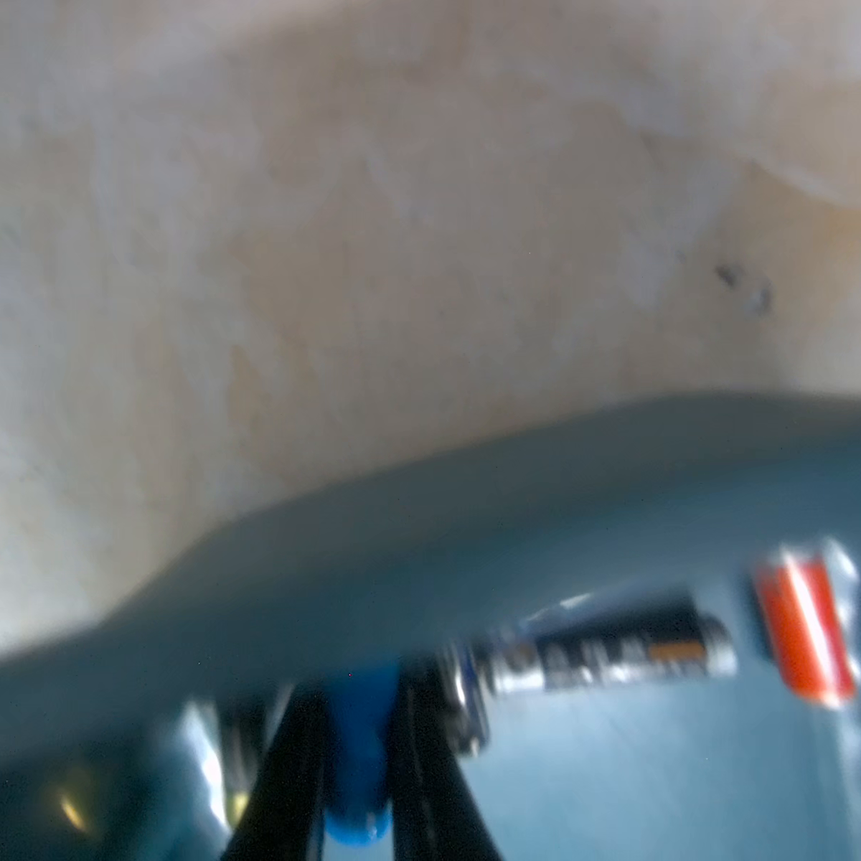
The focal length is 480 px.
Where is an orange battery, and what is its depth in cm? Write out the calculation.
Position in the image: (797, 605)
Endpoints: (784, 553), (825, 706)
Apparent span = √((825 − 784)² + (706 − 553)²) = 158 px
Actual span ≈ 2.9 cm
Depth = focal length × actual span ÷ apparent span = 480 × 2.9 ÷ 158 = 8.8 cm
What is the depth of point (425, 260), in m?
0.09
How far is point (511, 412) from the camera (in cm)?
9.0
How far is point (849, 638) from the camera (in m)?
0.09
